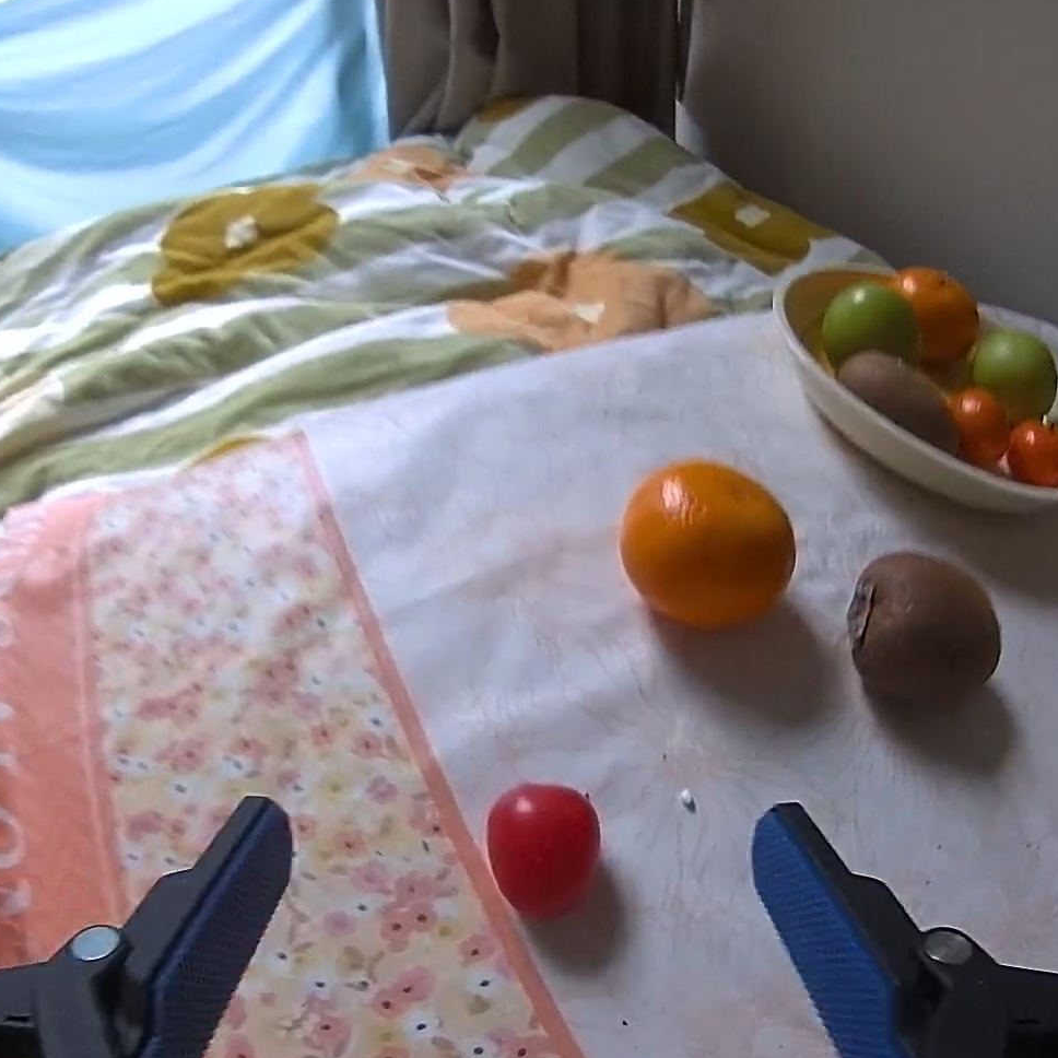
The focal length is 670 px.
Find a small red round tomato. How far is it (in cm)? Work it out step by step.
Location: (542, 830)
Endpoints: (486, 850), (599, 850)
Size in pixels = 599 - 486 = 113 px
True size ≈ 2.9 cm
Distance from the camera = focal length * true size / size in pixels = 670 * 2.9 / 113 = 17.2 cm
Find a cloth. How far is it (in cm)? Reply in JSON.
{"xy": [136, 341], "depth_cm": 60.7}
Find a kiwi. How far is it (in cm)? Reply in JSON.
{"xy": [925, 633], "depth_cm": 18.0}
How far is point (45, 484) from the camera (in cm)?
53.1
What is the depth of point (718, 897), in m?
0.173
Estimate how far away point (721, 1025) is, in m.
0.152
